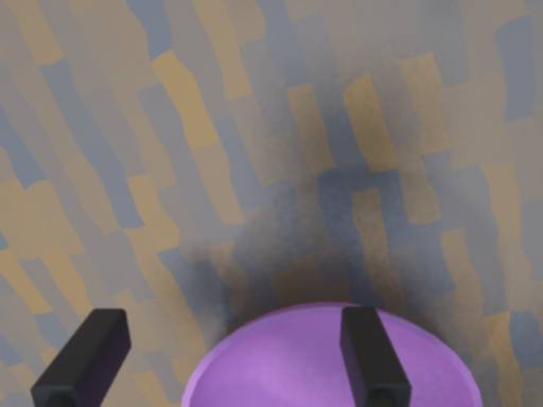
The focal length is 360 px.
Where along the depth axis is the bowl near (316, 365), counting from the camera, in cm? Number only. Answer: 17
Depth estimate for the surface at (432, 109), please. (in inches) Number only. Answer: 5
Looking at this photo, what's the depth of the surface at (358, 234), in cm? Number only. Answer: 15
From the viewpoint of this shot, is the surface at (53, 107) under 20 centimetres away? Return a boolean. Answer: true
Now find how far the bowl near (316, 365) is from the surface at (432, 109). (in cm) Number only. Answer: 12
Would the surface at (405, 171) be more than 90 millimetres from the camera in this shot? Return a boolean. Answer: true
